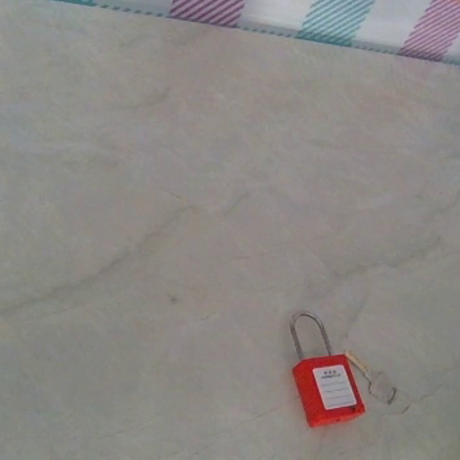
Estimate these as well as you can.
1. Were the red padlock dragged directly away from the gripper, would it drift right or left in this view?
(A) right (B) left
(A)
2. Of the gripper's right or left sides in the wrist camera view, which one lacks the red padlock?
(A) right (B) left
(B)
